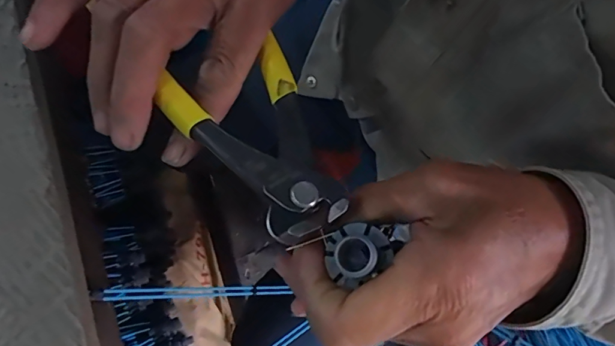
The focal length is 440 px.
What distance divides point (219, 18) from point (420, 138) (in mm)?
196

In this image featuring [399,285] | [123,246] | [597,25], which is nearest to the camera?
[399,285]

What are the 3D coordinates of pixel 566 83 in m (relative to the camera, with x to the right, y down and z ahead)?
(0.110, -0.038, 0.188)

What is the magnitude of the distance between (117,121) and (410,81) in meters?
0.182

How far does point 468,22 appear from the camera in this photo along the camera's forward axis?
0.757ft

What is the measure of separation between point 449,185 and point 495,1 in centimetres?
10.1

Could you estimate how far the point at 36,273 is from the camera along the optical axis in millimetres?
252

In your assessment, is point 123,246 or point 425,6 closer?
point 425,6

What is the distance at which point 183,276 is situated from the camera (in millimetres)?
808

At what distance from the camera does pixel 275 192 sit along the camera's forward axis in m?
0.167

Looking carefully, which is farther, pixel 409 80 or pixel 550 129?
pixel 409 80

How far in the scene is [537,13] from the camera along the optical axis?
19.3 centimetres

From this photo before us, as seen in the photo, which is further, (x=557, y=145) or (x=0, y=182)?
(x=0, y=182)

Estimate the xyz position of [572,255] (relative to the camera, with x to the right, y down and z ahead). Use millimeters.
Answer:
(98, 31, 163)

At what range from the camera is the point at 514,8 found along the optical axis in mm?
202

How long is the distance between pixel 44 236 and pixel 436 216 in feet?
0.726

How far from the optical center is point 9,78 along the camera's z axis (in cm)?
27.6

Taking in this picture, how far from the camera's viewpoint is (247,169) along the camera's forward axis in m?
0.170

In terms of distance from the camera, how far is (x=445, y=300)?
0.141 metres

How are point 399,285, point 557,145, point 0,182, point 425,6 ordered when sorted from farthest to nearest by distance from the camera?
point 0,182 > point 425,6 > point 557,145 > point 399,285

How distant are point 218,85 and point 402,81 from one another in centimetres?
14.5

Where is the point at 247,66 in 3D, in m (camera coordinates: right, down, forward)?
(-0.026, -0.046, 0.191)

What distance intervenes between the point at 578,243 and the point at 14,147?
29.9cm
